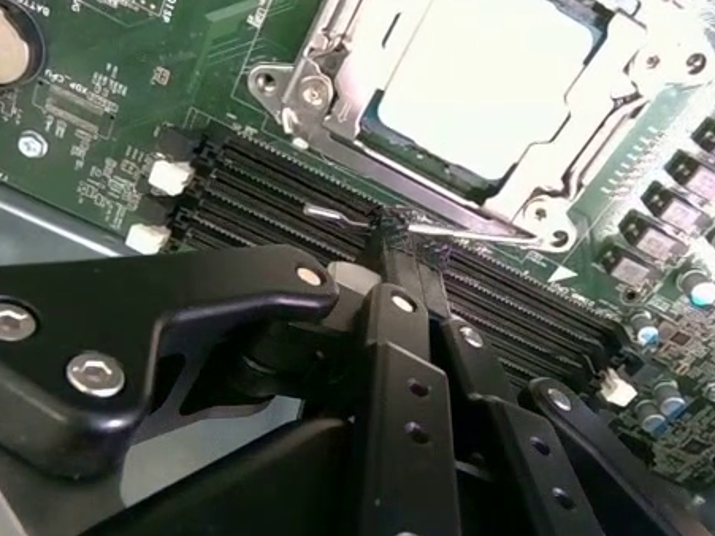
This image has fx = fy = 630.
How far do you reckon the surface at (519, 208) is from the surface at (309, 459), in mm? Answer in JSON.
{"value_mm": 116}

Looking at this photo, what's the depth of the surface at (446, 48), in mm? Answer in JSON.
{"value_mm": 154}

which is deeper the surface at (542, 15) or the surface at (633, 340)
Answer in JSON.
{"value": "surface at (633, 340)"}

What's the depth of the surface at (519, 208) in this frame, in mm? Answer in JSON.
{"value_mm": 175}

